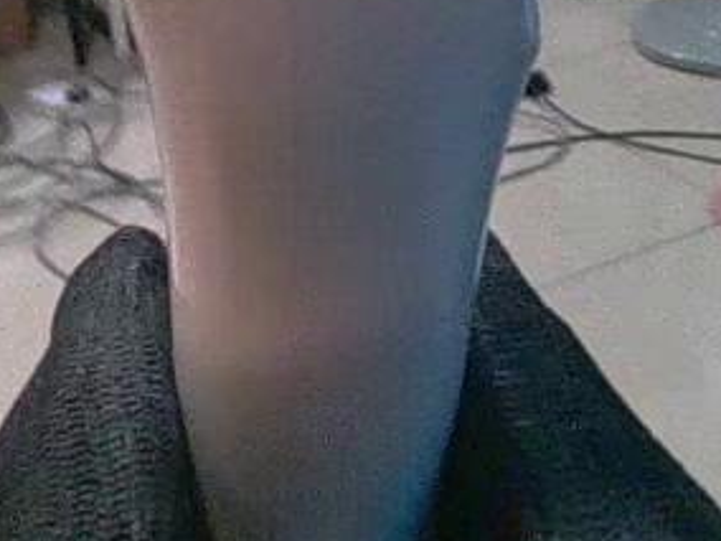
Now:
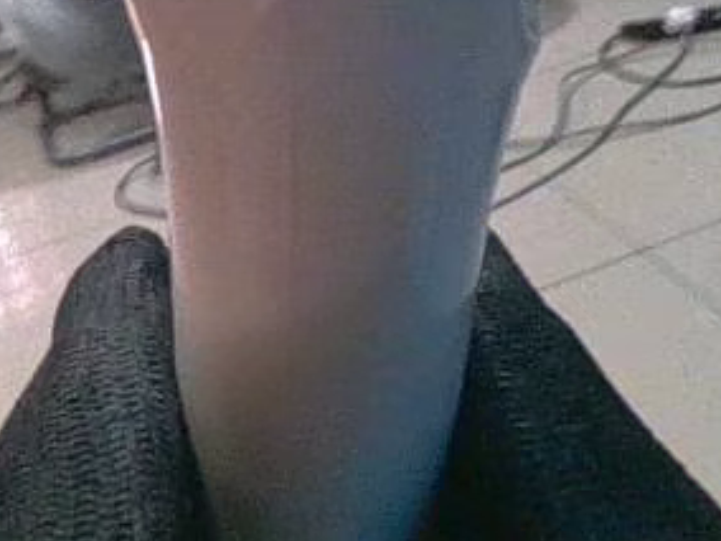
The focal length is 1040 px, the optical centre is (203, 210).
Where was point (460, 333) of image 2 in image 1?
on the gripper
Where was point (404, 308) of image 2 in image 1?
on the gripper
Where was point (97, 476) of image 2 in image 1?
on the gripper
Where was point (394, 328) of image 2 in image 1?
on the gripper
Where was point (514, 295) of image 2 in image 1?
on the gripper
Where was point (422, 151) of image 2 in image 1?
on the gripper
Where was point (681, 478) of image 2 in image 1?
on the gripper
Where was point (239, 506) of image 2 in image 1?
on the gripper
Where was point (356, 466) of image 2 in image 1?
on the gripper
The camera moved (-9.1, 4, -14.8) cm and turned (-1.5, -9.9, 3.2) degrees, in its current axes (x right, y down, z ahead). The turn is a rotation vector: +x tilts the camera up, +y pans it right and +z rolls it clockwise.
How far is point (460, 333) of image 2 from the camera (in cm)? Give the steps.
Same point in image 1: it moves with the camera, so can't triangulate
Depth ≈ 6.4 cm
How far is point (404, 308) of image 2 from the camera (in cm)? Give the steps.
Same point in image 1: it moves with the camera, so can't triangulate
Depth ≈ 6.0 cm
